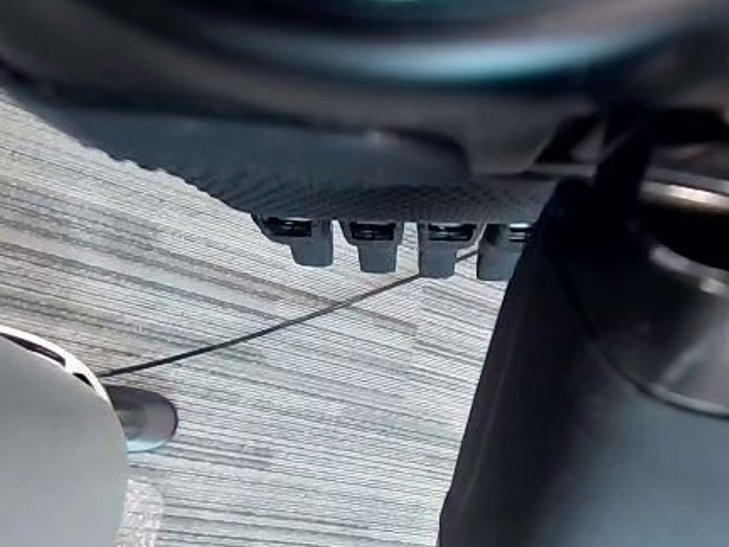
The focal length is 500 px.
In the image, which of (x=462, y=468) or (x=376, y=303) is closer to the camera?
(x=462, y=468)

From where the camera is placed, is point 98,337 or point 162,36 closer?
point 162,36

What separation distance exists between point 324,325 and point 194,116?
0.572 meters

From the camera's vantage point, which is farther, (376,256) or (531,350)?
(376,256)

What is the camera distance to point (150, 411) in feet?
1.719

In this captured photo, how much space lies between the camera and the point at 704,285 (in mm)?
39

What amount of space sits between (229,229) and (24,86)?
0.553 metres

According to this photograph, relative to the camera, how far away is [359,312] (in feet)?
2.111

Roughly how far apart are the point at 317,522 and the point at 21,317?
377mm

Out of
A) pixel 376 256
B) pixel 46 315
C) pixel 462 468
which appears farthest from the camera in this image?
pixel 46 315

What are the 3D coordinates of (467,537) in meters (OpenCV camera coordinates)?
(0.012, 0.032, 0.057)

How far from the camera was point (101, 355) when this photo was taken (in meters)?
0.537

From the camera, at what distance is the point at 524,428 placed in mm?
48

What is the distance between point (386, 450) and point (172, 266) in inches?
13.08

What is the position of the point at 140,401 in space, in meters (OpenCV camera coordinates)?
(-0.225, 0.131, 0.522)

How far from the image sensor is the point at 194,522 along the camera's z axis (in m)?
0.540

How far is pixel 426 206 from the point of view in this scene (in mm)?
75

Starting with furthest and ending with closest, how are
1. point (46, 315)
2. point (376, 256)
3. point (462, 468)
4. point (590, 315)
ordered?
point (46, 315) → point (376, 256) → point (462, 468) → point (590, 315)

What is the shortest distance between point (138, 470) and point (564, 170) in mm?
586

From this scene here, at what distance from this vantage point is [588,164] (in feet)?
0.178

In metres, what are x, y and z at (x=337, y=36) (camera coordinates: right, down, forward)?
(-0.002, -0.020, 0.047)

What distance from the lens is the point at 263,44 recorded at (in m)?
0.049

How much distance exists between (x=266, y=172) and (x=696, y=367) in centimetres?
5.4
